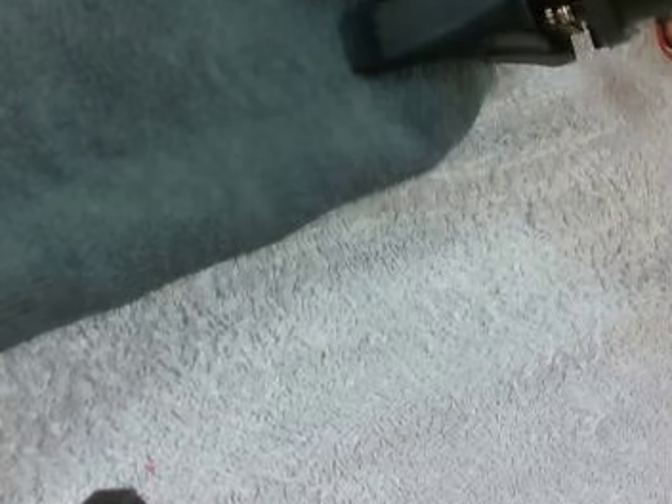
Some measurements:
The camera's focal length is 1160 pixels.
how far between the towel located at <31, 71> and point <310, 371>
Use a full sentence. The vector from the towel located at <31, 71> to point <310, 371> has a length of 12.0 cm.
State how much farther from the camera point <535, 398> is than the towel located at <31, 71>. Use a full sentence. The front-to-back separation from the towel located at <31, 71> back to point <535, 398> is 6.0 cm.
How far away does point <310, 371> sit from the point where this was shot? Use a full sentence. The distance between the camera and point <310, 371> comes out to 35.6 cm.
